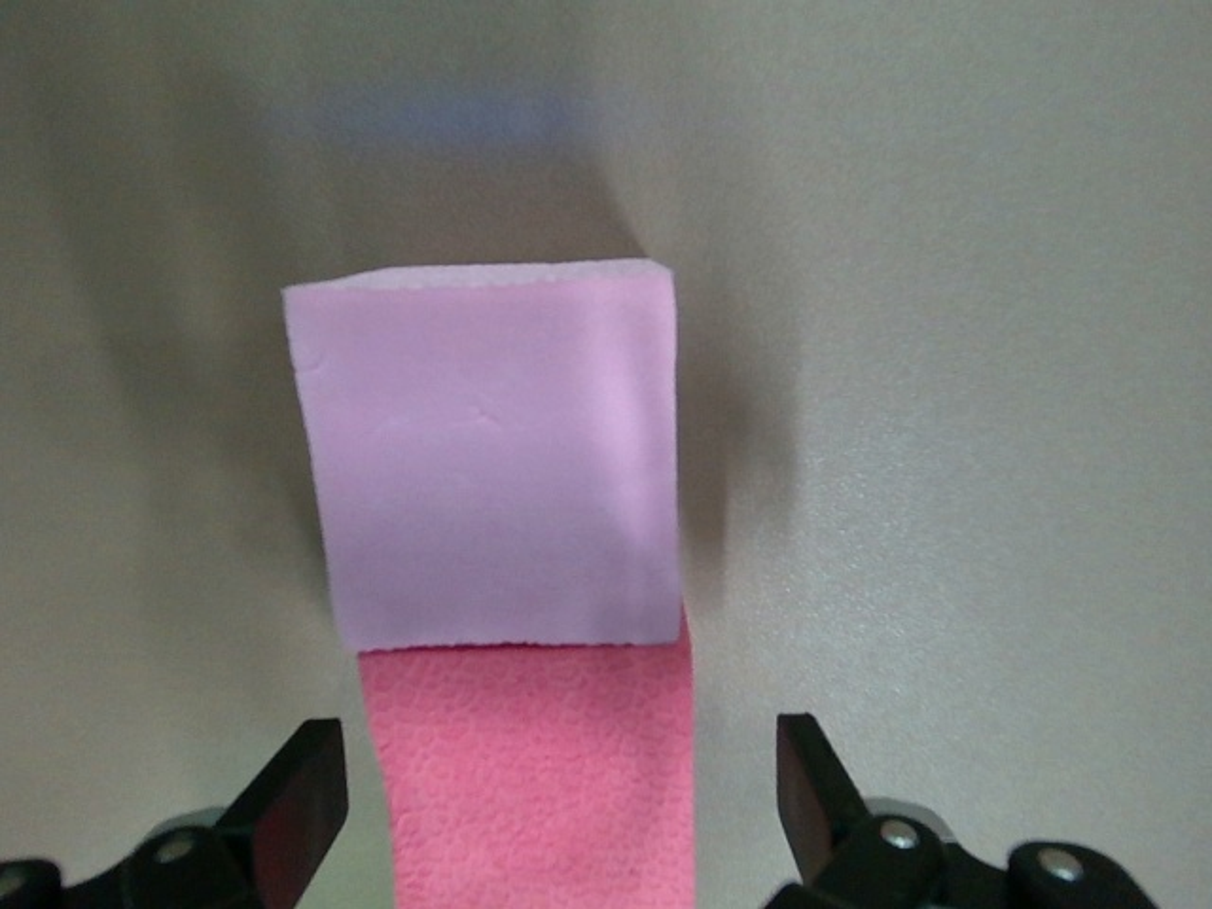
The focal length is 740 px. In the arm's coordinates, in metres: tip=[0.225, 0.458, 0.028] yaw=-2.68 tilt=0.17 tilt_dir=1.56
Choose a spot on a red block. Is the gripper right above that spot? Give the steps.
Red block: pixel (533, 777)
Where the gripper would land: (561, 724)
Offset right in the picture ≈ -0.001 m
Offset up in the picture ≈ 0.009 m, ignoring height (the point only appears below the landing spot because of the viewpoint)
Picture right, in the arm's axes = (cos(yaw), sin(yaw)) = (cos(-2.68), sin(-2.68)) = (-0.895, -0.445)
Picture up, in the arm's axes = (-sin(yaw), cos(yaw)) = (0.445, -0.895)
Move = offset right * picture right + offset up * picture up = -0.001 * (-0.895, -0.445) + 0.009 * (0.445, -0.895) = (0.005, -0.008) m
Goal = tip + move = (0.225, 0.458) + (0.005, -0.008) = (0.230, 0.450) m
Distance to move = sqrt(0.005^2 + (-0.008)^2) = 0.009 m
Lined up (within 0.02 m)? 0.009 < 0.02, so yes
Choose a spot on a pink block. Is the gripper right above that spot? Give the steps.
Pink block: pixel (483, 457)
Where the gripper would land: (561, 724)
Offset right in the picture ≈ -0.006 m
Offset up in the picture ≈ 0.070 m
Picture right, in the arm's axes = (cos(yaw), sin(yaw)) = (cos(-2.68), sin(-2.68)) = (-0.895, -0.445)
Picture up, in the arm's axes = (-sin(yaw), cos(yaw)) = (0.445, -0.895)
Move = offset right * picture right + offset up * picture up = -0.006 * (-0.895, -0.445) + 0.070 * (0.445, -0.895) = (0.037, -0.060) m
Goal = tip + move = (0.225, 0.458) + (0.037, -0.060) = (0.262, 0.398) m
Distance to move = sqrt(0.037^2 + (-0.060)^2) = 0.070 m
Lined up (within 0.02 m)? 0.070 >= 0.02, so no
